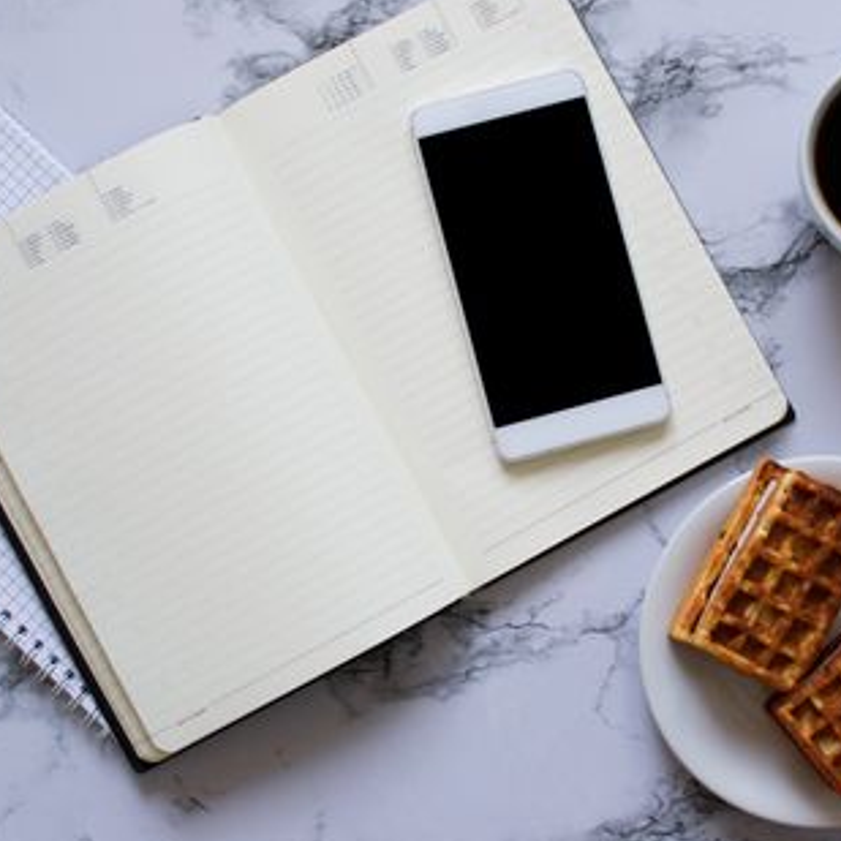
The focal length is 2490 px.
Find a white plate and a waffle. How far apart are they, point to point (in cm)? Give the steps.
White plate: pixel (733, 700), depth ≈ 98.3 cm
Waffle: pixel (777, 575), depth ≈ 95.4 cm
Difference across the image ≈ 5.3 cm
Depth difference = 98.3 - 95.4 = 2.9 cm
Total distance = √(difference across the image² + depth difference²) = √(5.3² + 2.9²) = 6.0 cm
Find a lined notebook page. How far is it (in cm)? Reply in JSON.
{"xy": [186, 434], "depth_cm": 97.2}
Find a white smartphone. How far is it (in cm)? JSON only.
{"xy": [540, 265], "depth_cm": 98.0}
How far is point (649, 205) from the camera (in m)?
0.989
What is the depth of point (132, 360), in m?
0.972
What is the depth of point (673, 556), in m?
0.970
